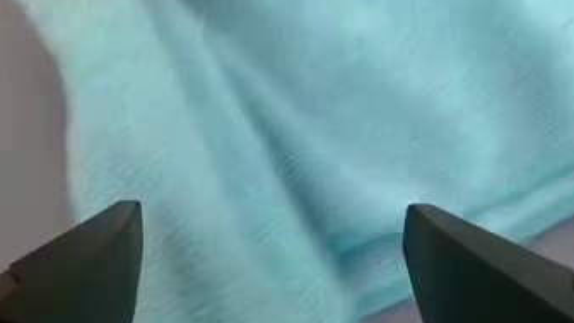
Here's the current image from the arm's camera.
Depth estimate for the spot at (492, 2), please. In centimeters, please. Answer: 19.9 centimeters
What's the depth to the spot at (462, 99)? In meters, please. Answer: 0.191 meters
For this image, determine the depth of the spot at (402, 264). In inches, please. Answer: 6.9 inches
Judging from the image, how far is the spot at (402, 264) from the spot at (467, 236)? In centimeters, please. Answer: 8.6 centimeters
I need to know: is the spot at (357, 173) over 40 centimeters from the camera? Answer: No
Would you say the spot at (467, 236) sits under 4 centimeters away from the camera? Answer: No
